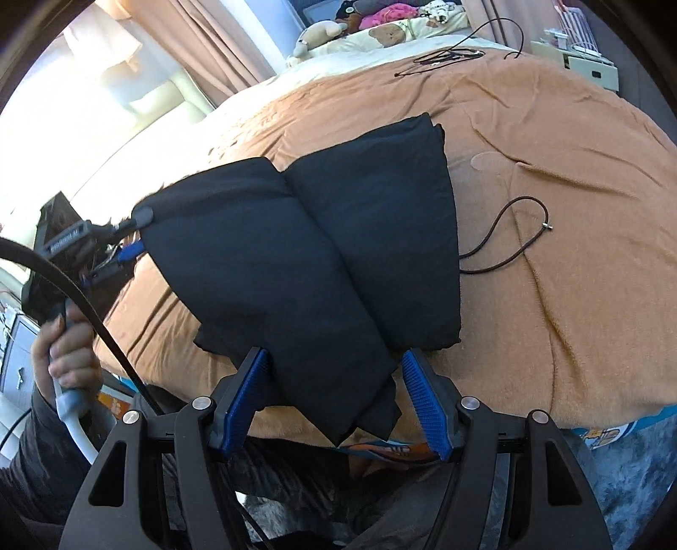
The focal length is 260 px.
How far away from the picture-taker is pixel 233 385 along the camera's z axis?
0.09 m

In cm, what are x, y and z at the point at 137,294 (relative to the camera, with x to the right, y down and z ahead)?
(-49.7, 2.1, 52.5)

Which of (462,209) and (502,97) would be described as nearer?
(462,209)

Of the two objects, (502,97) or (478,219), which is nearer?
(478,219)

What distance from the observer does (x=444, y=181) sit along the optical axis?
7.79 inches

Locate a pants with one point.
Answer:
(295,253)

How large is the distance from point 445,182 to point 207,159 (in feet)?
3.12

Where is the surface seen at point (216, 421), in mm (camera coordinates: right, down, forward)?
(-38, 42, 70)

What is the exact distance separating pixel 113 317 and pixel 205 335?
579 millimetres

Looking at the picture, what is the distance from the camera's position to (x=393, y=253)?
178 millimetres

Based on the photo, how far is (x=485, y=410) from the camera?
0.07 meters

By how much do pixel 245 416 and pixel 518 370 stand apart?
0.17m

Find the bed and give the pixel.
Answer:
(571, 211)

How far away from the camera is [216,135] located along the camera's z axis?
93.1 centimetres

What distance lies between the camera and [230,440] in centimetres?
6.5

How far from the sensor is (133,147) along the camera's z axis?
36.10 inches

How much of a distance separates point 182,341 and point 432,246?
335 mm

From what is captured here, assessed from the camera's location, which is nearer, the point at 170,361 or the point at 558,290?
the point at 558,290

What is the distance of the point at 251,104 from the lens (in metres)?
1.06
